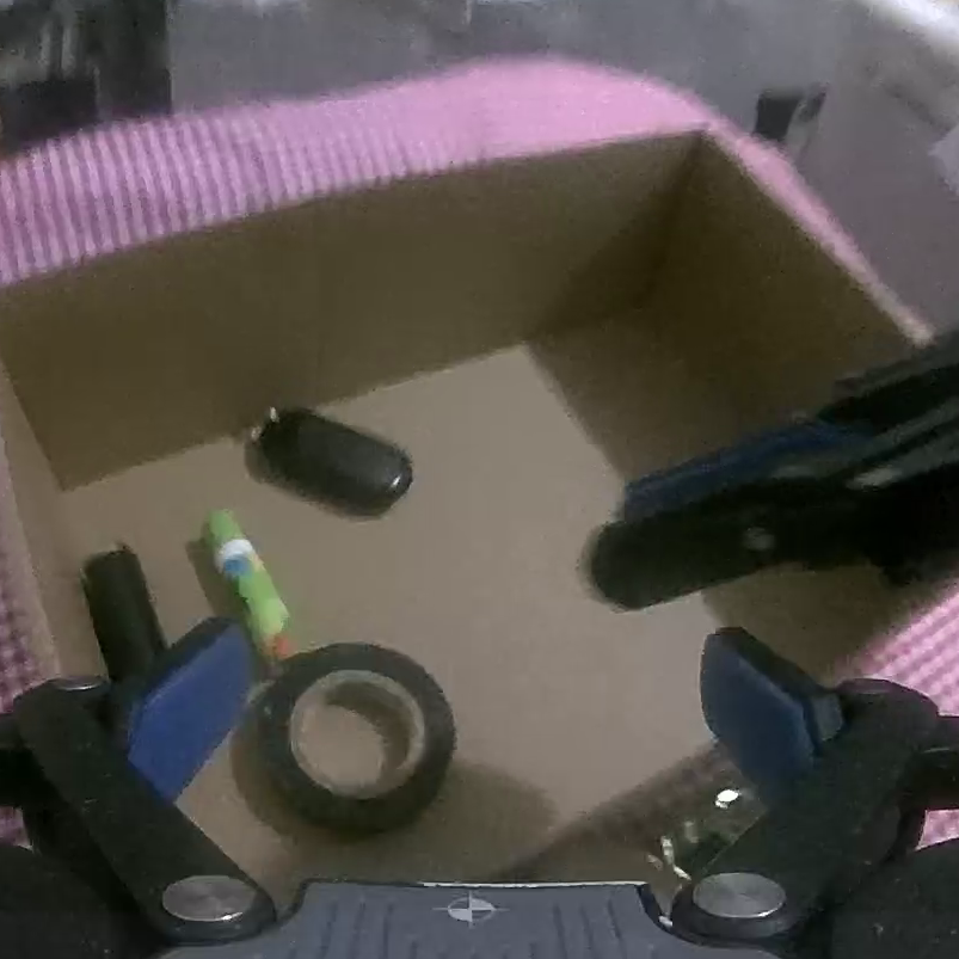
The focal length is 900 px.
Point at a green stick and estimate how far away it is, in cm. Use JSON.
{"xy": [249, 584], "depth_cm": 29.7}
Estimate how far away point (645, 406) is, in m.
0.392
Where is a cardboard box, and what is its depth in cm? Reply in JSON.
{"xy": [351, 264], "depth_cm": 31.5}
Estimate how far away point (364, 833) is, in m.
0.263
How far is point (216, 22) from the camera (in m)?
1.393
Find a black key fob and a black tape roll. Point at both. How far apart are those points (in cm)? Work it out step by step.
Black key fob: pixel (336, 461), depth ≈ 33.5 cm
Black tape roll: pixel (364, 752), depth ≈ 27.2 cm
Offset in the image plane ≈ 9.3 cm
Depth offset = 33.5 - 27.2 = 6.3 cm
Straight-line distance = √(offset in the image plane² + depth offset²) = √(9.3² + 6.3²) = 11.2 cm
